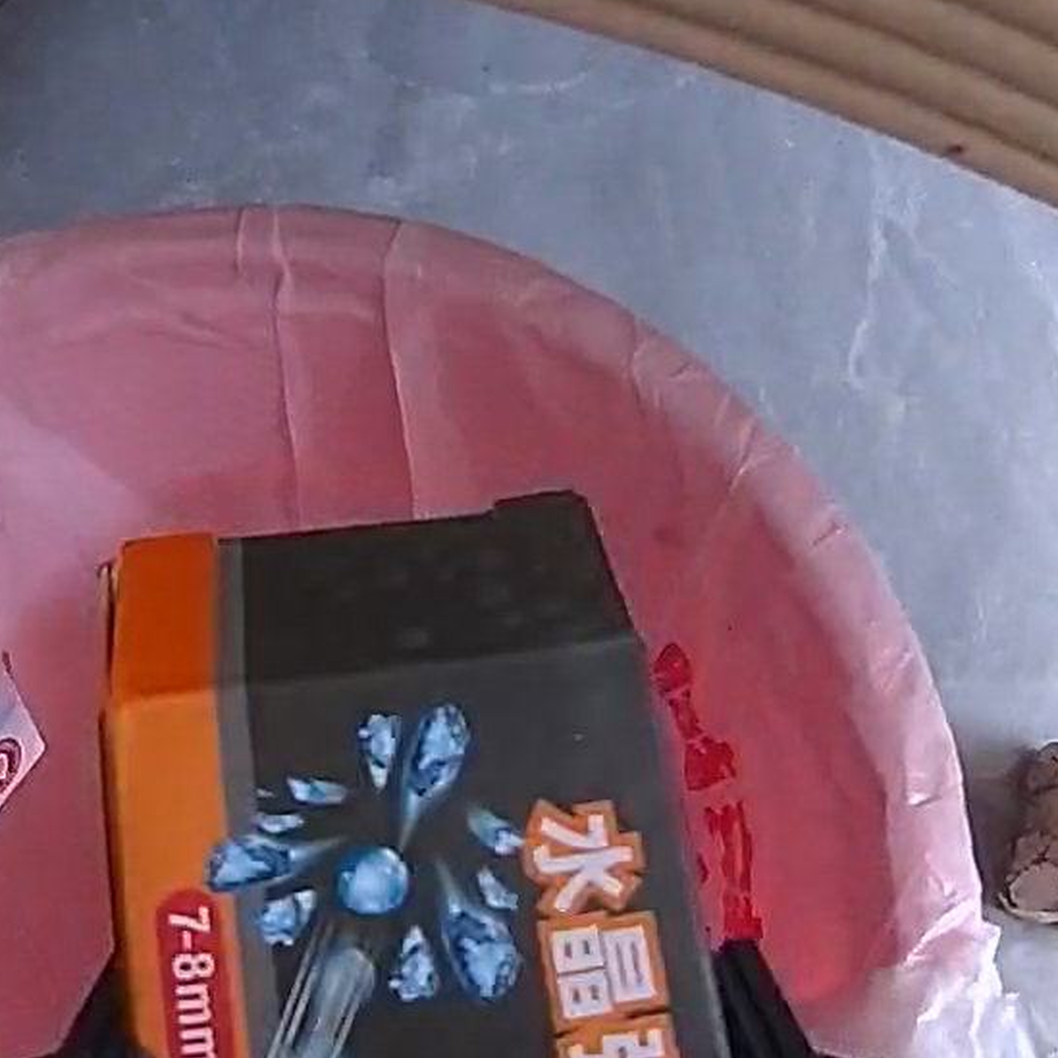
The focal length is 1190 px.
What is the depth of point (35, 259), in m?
0.198
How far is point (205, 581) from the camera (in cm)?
11.4
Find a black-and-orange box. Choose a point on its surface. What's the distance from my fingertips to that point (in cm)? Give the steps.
Where the fingertips would meet: pixel (443, 995), depth ≈ 12.9 cm
Black-and-orange box: pixel (390, 789), depth ≈ 10.0 cm
Ahead = object depth - fingertip depth = 10.0 - 12.9 = -2.9 cm
Right of the fingertips ≈ -0.5 cm
Down from the fingertips ≈ -2.6 cm
Distance = sqrt(ahead^2 + right^2 + down^2) = sqrt((-2.9)^2 + (-0.5)^2 + (-2.6)^2) = 3.9 cm
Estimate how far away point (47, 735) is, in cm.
32.2
